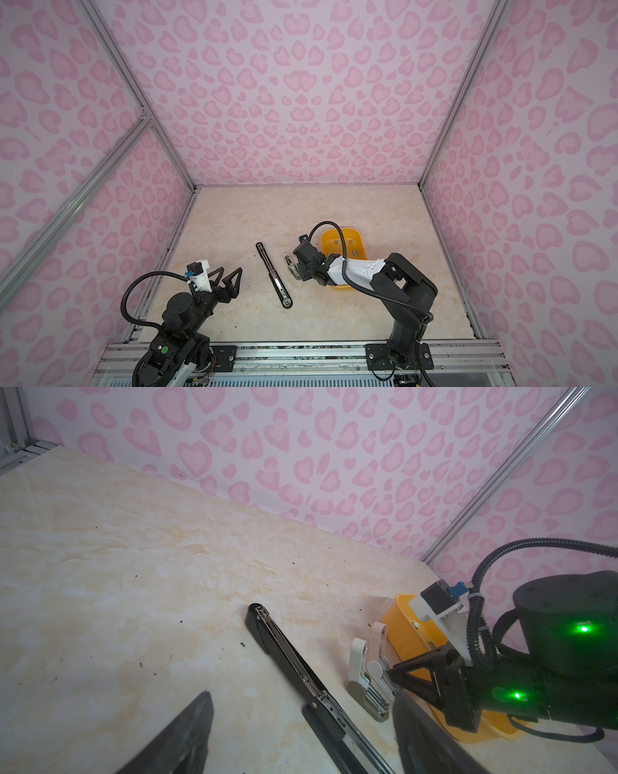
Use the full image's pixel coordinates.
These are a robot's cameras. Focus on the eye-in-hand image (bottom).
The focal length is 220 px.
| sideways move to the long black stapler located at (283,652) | Left 2cm |
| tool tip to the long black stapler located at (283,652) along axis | 14cm |
